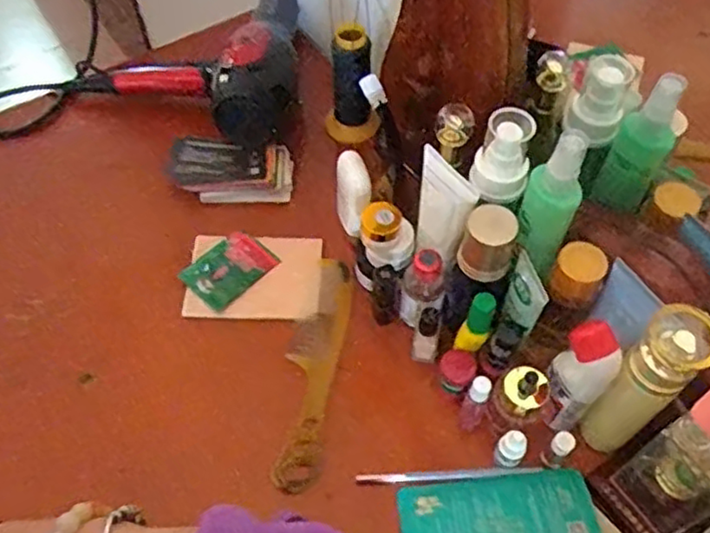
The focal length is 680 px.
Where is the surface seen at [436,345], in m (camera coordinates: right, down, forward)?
(0.069, 0.066, 0.570)

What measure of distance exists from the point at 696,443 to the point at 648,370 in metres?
0.05

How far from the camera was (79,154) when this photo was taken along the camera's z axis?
763 mm

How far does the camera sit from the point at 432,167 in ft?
1.73

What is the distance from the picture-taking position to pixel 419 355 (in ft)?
1.89

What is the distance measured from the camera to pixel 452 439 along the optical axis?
1.825ft

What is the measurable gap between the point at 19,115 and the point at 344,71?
356mm

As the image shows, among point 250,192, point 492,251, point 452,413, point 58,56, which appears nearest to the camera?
point 492,251

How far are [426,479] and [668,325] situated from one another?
0.724 feet

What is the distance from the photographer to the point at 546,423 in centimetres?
53.1

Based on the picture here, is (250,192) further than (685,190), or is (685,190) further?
(250,192)

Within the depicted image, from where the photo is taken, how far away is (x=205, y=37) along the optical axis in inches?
32.32

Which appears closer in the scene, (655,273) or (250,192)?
(655,273)

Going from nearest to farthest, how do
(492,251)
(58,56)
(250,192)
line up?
(492,251)
(250,192)
(58,56)

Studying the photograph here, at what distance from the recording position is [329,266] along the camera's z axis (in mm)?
628

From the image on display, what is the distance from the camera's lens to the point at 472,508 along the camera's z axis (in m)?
0.52

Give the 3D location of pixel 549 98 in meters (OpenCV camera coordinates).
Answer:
(0.169, -0.146, 0.584)

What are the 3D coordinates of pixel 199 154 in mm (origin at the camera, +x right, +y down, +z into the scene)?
(-155, -112, 678)

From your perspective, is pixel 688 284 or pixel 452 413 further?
pixel 452 413

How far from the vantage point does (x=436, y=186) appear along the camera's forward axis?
53.5 centimetres

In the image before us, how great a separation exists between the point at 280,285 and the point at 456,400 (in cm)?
19.2

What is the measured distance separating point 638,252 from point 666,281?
32mm

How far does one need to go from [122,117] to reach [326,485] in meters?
0.47
